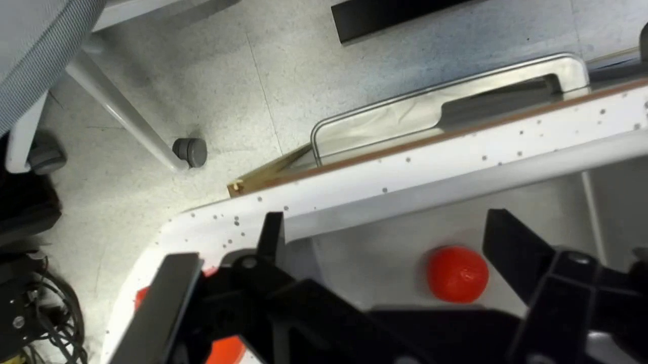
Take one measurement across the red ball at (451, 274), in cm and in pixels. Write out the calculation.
True size ≈ 4.5 cm
Edges: (427, 274), (488, 274)
Apparent size = 488 − 427 = 61 px
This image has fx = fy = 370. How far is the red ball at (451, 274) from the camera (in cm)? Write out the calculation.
Depth = focal length × true size / apparent size = 370 × 4.5 / 61 = 27.3 cm
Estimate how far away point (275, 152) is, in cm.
79.1
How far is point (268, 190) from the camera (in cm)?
23.5
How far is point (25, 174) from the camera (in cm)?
83.2
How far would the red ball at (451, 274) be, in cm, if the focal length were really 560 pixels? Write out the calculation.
Depth = focal length × true size / apparent size = 560 × 4.5 / 61 = 41.3 cm
